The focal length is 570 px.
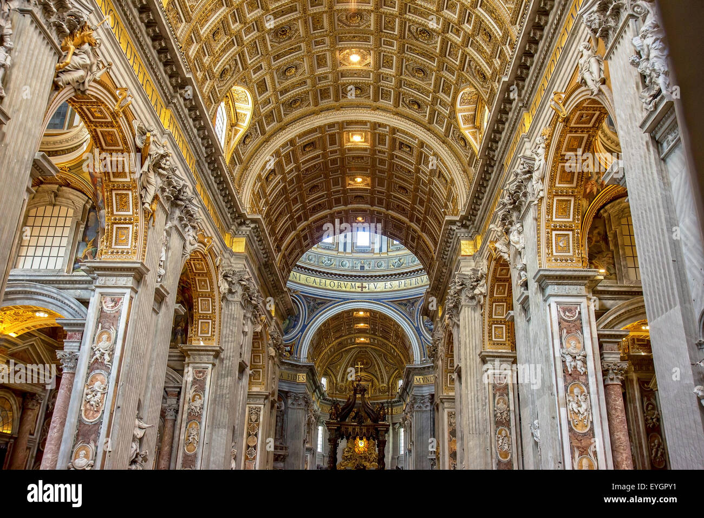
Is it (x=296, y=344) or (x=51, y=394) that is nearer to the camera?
(x=51, y=394)

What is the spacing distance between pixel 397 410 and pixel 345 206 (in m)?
30.9

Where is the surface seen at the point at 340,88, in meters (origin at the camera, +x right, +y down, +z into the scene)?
(-0.43, -6.65, 22.44)

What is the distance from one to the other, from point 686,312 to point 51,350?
19131 millimetres

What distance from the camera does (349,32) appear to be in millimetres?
19438

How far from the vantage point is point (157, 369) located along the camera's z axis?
13516 millimetres

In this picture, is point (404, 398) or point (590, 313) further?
point (404, 398)

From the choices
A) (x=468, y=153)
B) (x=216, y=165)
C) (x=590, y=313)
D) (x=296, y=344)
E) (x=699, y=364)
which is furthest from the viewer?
(x=296, y=344)

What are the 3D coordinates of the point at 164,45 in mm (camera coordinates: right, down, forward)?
(-4265, -4844, 13055)

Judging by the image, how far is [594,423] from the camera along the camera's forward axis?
36.1 ft

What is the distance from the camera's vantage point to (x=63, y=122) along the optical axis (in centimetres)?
1559

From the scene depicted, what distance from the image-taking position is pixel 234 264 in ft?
67.5

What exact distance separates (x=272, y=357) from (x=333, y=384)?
30.7 meters

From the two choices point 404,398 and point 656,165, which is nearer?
point 656,165

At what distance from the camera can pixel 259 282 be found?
24.4 m

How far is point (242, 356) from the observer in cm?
2086

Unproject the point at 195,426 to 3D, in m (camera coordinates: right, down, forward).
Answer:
(-4.78, 5.13, 17.58)

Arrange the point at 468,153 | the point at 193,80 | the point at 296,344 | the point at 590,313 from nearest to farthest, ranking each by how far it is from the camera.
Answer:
the point at 590,313
the point at 193,80
the point at 468,153
the point at 296,344

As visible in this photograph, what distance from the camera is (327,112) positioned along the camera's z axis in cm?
2339

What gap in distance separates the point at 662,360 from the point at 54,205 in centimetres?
1595

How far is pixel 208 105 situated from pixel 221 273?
5475mm

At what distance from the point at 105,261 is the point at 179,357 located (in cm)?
887

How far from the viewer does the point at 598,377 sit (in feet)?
37.1
